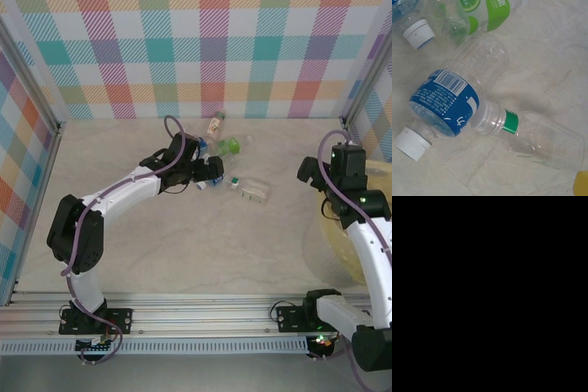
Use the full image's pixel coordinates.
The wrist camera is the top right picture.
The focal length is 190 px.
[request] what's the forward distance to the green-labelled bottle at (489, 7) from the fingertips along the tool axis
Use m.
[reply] 0.195 meters
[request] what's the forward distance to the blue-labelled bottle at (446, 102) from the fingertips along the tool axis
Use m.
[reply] 0.094 meters
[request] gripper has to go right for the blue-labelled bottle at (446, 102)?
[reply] No
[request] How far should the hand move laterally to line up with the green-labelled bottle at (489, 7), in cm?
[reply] Right 1.5 centimeters
